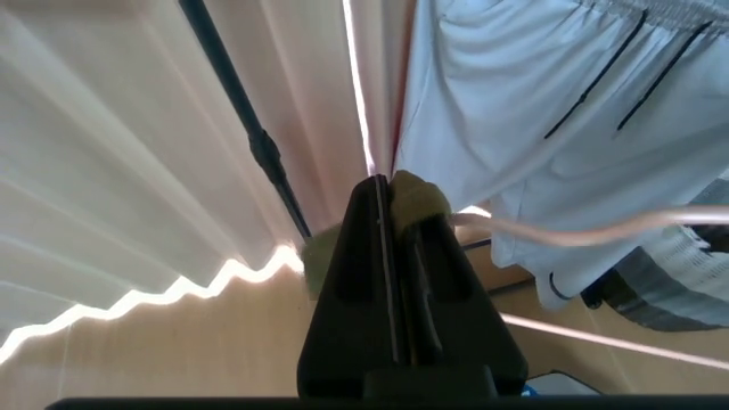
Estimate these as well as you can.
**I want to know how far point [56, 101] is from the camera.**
59.3 centimeters

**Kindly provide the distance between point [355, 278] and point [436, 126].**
67.7 centimeters

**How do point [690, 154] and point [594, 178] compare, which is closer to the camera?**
Point [690, 154]

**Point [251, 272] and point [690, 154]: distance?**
119.8 centimeters

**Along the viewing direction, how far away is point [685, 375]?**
103.9 centimeters

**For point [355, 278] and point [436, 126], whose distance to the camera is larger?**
Point [436, 126]

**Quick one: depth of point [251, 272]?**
130.9 centimeters

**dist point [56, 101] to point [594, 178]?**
86.7 centimeters

